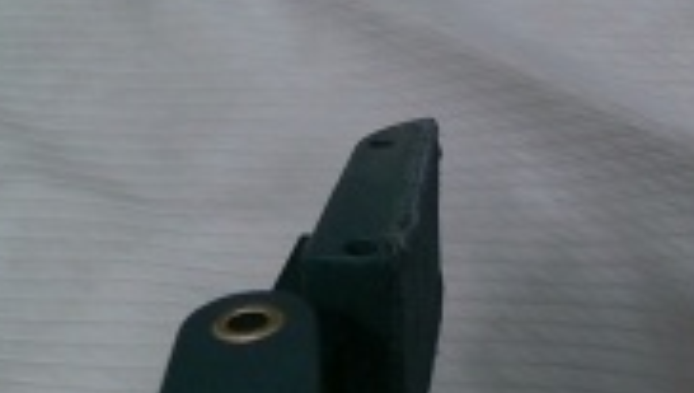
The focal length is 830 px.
the spot at 272,253 observed depth:
13.2 centimetres
the spot at 127,93/the spot at 303,352 farther from lens:
The spot at 127,93
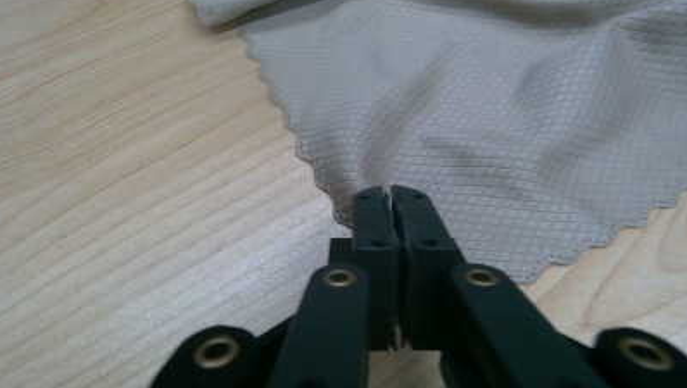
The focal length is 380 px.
the spot at 503,244 observed depth:
9.5 centimetres
the spot at 16,102/the spot at 63,12 farther from lens:
The spot at 63,12
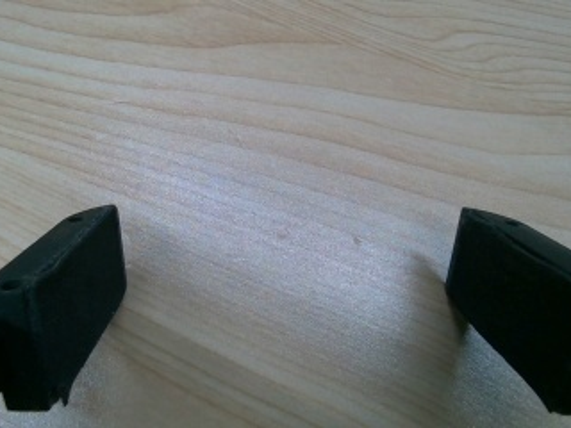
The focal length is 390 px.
the spot at 172,70 observed depth:
13.1 centimetres
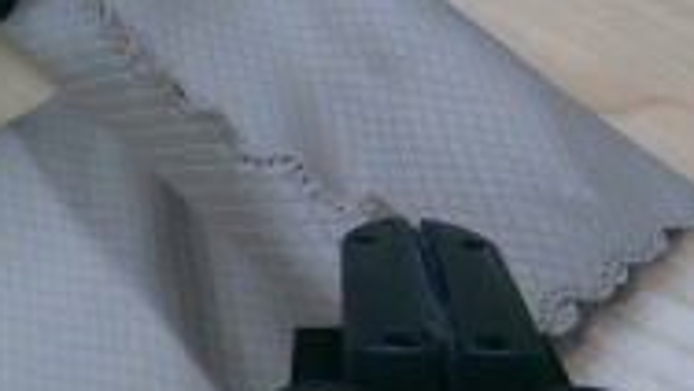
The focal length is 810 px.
the spot at 529,389 observed depth:
7.3 centimetres
